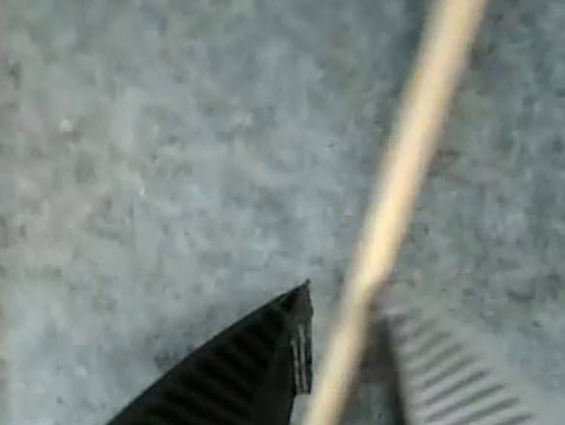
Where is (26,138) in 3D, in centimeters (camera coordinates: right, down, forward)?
(-4.7, -1.4, 13.1)

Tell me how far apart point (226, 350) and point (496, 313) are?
4.8 cm

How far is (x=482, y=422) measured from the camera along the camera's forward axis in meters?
0.089

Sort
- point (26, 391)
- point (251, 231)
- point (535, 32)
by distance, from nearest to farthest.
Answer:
point (535, 32), point (251, 231), point (26, 391)

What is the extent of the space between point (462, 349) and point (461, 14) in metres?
0.052

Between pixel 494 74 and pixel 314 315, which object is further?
pixel 314 315

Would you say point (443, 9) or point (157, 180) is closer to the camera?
point (443, 9)

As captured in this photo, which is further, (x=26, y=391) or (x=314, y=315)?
(x=26, y=391)

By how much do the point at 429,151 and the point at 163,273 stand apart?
2.23 inches

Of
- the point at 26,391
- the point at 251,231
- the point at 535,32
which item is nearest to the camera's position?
the point at 535,32

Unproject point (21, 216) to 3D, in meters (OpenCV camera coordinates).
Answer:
(-0.051, 0.001, 0.138)

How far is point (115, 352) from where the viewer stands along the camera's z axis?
143 millimetres

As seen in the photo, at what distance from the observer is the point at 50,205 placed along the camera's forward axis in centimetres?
13.6

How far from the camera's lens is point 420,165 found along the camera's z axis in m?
0.111

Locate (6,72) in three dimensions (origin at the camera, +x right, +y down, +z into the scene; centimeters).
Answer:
(-4.9, -2.5, 12.7)

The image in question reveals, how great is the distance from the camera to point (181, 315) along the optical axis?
5.34 inches

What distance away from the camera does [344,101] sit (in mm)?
112

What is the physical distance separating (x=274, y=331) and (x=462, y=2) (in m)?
0.061

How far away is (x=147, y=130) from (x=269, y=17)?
31mm

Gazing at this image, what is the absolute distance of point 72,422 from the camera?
15.4 cm

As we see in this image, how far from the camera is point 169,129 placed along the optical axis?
12.2cm

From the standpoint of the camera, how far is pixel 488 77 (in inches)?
4.11
